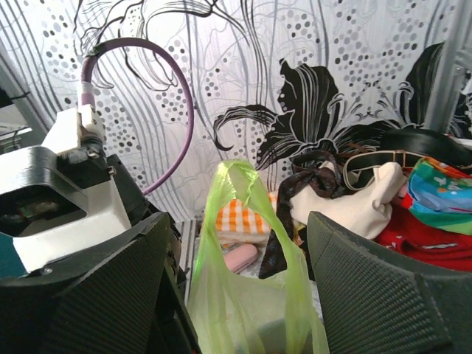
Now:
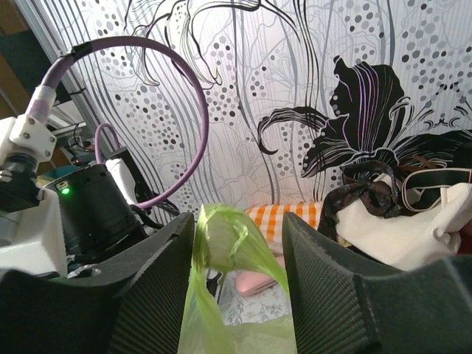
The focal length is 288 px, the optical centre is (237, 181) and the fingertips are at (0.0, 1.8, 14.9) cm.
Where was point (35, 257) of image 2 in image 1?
[111, 226]
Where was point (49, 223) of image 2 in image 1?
[114, 197]
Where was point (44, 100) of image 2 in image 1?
[90, 94]
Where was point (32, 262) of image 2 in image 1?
[108, 231]
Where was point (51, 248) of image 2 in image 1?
[120, 217]
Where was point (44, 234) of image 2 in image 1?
[113, 205]
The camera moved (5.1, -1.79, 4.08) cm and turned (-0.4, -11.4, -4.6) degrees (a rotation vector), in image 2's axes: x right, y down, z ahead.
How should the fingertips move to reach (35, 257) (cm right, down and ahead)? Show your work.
Match in image 1: (111, 226)
Lens distortion: small
With the camera's turn undone = (111, 226) rotated by (0.4, 11.4, 4.6) degrees = (172, 214)
Shift in x = 172 - 35 = 137 px
Pixels from centre = 172 - 237 = -65 px
Depth = (focal length · move right - pixels from centre · move ahead) / shift = (288 · 5.1 - (-65) · 4.08) / 137 = (1468.8 - (-265.2)) / 137 = 1734 / 137 = 12.7 cm
Right of the camera = (x - centre x) · depth / focal length = (35 - 237) · 12.7 / 288 = -8.9 cm
Down from the camera = (y - centre y) · depth / focal length = (257 - 181) · 12.7 / 288 = 3.4 cm
Offset = (right, down, depth) - fingertips = (-8.9, 3.4, 12.7) - (0.0, 1.8, 14.9) = (-8.9, 1.6, -2.2) cm
Between the fingers? no
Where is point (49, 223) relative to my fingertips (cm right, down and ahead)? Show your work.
Match in image 1: (114, 197)
Lens distortion: small
With the camera's turn undone = (114, 197) rotated by (0.4, 11.4, 4.6) degrees = (176, 187)
Shift in x = 176 - 49 = 127 px
Pixels from centre = 176 - 237 = -61 px
Depth = (focal length · move right - pixels from centre · move ahead) / shift = (288 · 5.1 - (-61) · 4.08) / 127 = (1468.8 - (-248.88)) / 127 = 1717.68 / 127 = 13.5 cm
Right of the camera = (x - centre x) · depth / focal length = (49 - 237) · 13.5 / 288 = -8.8 cm
Down from the camera = (y - centre y) · depth / focal length = (223 - 181) · 13.5 / 288 = 2.0 cm
Offset = (right, down, depth) - fingertips = (-8.8, 2.0, 13.5) - (0.0, 1.8, 14.9) = (-8.8, 0.2, -1.4) cm
Between the fingers? no
